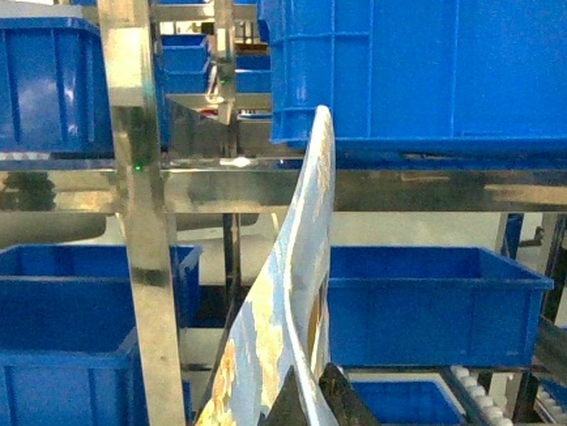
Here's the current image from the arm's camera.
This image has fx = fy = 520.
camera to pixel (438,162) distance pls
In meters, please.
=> 0.447 m
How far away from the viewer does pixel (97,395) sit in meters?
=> 0.596 m
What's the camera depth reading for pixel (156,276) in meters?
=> 0.464 m
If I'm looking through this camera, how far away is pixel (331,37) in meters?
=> 0.412 m
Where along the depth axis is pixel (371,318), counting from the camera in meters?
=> 0.965 m
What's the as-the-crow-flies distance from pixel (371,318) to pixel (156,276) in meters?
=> 0.588 m
